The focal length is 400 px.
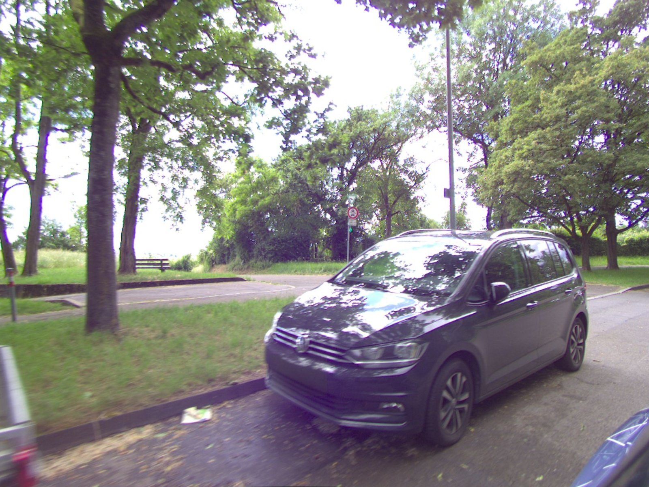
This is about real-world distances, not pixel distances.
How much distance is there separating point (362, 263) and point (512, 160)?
14.3 meters

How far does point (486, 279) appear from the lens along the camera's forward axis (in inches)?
145

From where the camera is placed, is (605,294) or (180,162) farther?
(180,162)

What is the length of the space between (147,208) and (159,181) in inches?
50.0

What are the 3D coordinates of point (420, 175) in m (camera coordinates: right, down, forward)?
(8.13, -5.59, 34.79)

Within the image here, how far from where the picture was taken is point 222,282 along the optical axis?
51.2 ft

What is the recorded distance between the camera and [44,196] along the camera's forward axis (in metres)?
26.4

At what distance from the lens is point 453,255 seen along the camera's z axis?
19.2 feet

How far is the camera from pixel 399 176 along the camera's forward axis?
111ft

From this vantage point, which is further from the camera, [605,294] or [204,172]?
[204,172]

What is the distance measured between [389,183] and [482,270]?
104 ft

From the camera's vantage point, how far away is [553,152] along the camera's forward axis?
1645 centimetres

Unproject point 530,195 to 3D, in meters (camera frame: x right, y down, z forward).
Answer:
(10.75, -2.46, 21.89)

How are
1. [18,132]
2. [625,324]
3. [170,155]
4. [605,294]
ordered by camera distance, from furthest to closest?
[18,132], [170,155], [605,294], [625,324]

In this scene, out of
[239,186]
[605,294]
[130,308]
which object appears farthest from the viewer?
[239,186]

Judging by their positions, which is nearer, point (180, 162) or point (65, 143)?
point (180, 162)

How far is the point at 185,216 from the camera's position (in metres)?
18.1

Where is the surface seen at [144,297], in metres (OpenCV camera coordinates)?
(-4.77, 1.38, 10.36)

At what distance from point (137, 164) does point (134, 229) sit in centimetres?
290

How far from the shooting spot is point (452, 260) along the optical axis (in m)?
5.93

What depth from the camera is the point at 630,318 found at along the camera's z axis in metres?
8.39

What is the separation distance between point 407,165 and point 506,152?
59.3 feet

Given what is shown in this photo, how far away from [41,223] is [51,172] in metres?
38.7
